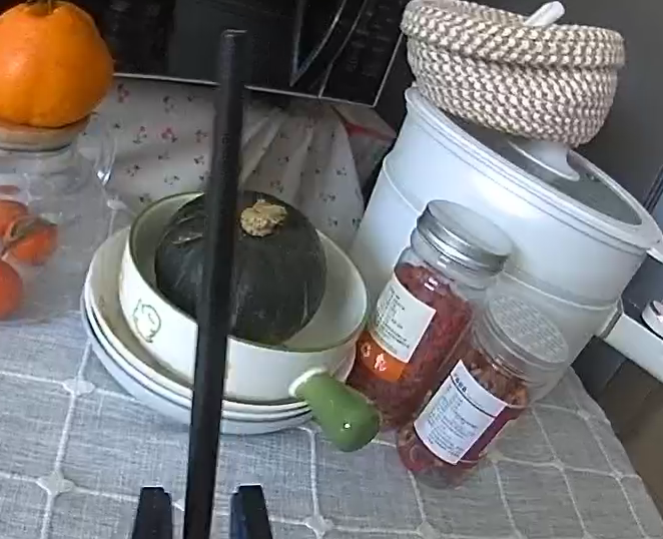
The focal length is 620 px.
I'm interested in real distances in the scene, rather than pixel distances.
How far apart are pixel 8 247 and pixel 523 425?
41.7 centimetres

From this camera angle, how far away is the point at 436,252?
35.0cm

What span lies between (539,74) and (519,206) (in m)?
0.096

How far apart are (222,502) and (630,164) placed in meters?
0.557

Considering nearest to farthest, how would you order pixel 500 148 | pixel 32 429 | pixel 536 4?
1. pixel 32 429
2. pixel 500 148
3. pixel 536 4

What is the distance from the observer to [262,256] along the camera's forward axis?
332mm

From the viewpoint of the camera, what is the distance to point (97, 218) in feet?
1.355

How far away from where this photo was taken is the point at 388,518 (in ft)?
1.128

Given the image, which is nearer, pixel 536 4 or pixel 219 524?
pixel 219 524

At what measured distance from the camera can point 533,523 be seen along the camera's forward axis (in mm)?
389

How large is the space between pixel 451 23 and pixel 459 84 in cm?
4.4

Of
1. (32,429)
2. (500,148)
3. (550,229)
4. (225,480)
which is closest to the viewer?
(32,429)

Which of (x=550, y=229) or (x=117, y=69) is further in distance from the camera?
(x=117, y=69)

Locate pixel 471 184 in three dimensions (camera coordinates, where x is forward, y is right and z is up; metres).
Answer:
(0.405, 0.095, 0.058)

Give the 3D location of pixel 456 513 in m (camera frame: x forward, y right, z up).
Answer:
(0.369, 0.085, -0.152)

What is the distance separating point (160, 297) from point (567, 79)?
306 millimetres

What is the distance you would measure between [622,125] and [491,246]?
388 millimetres

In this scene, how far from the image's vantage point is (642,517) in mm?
441

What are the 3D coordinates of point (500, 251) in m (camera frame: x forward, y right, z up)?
(0.350, 0.099, 0.012)

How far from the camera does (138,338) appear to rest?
12.74 inches

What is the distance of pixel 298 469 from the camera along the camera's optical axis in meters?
0.346

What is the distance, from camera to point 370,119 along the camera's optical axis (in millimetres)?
743

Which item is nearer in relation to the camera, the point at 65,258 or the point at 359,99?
the point at 65,258
